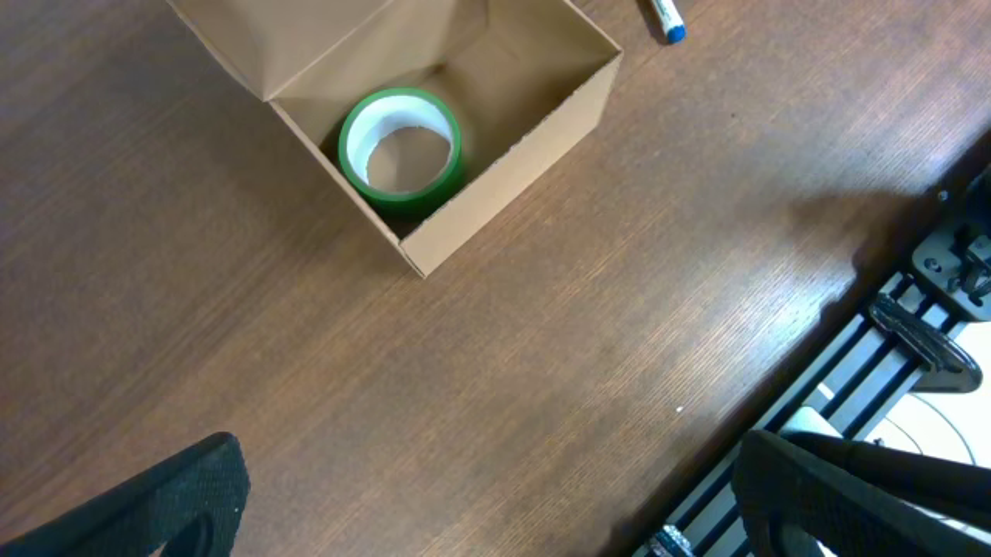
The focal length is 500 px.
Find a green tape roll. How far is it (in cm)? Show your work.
Position in the image: (397, 109)
Opposite edges: (401, 88), (401, 217)
Size in pixels = 217 - 88 = 129 px
Actual size ≈ 9.5 cm
Depth = focal length * actual size / size in pixels = 500 * 9.5 / 129 = 36.8 cm
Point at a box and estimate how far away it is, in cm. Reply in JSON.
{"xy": [514, 59], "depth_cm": 43.1}
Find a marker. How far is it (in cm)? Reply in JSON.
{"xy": [672, 23], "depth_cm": 41.6}
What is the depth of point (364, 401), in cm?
38.1
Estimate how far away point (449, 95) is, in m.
0.426
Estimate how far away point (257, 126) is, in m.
0.426
